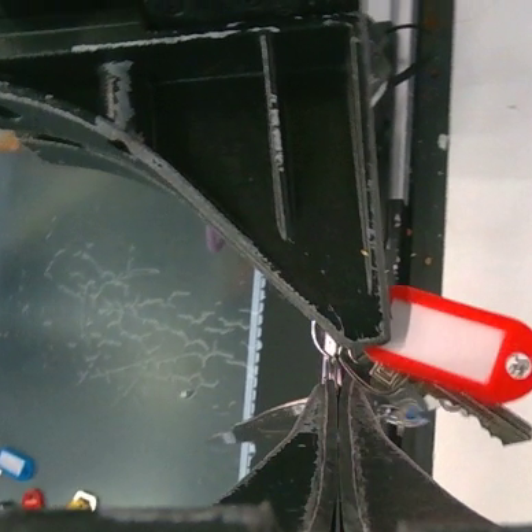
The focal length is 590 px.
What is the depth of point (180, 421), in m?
0.527
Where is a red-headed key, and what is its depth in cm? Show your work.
Pixel: (462, 348)
Edge pixels: (445, 387), (473, 307)
Apparent size = √((473 − 445)² + (387 − 307)²) = 85 px
True size ≈ 2.1 cm
Distance from the camera = focal length × true size ÷ apparent size = 590 × 2.1 ÷ 85 = 14.6 cm
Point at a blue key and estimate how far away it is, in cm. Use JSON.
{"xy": [14, 462], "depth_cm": 57.4}
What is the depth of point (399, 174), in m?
0.492
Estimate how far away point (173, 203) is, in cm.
55.6
